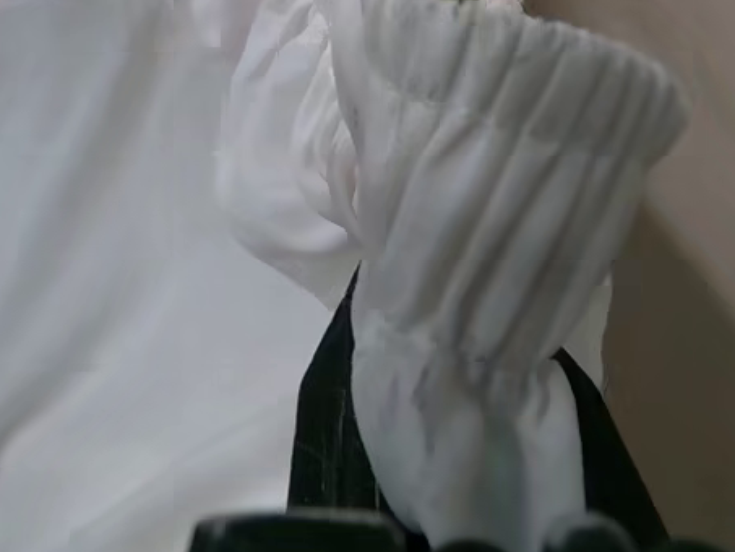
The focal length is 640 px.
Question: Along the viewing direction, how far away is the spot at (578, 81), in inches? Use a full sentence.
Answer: Relative to the camera, the spot at (578, 81) sits at a depth of 2.8 inches.

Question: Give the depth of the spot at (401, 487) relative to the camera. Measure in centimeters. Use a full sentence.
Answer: The spot at (401, 487) lies at roughly 6.4 centimeters from the camera.

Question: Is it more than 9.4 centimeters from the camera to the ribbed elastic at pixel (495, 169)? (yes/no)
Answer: No.

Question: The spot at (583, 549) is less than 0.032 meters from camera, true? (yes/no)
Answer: No.

